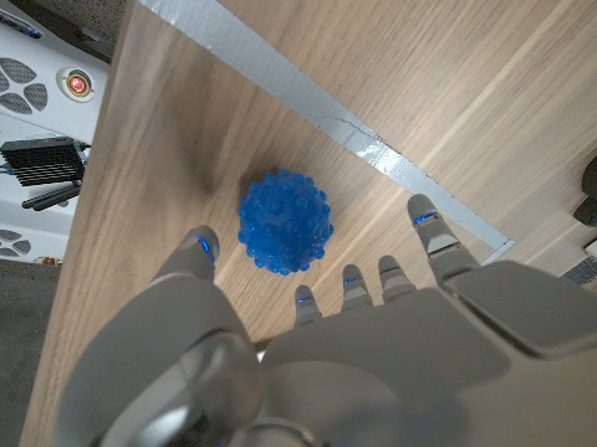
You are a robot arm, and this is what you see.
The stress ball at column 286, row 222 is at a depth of 15.7 centimeters.
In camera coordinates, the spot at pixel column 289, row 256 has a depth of 16.3 centimeters.
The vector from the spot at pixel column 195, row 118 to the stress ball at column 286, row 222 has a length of 7.5 centimeters.
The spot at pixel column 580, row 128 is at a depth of 28.4 centimeters.
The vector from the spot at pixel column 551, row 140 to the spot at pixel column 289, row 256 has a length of 28.3 centimeters.
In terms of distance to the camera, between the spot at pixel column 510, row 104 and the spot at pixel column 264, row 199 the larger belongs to the spot at pixel column 510, row 104.
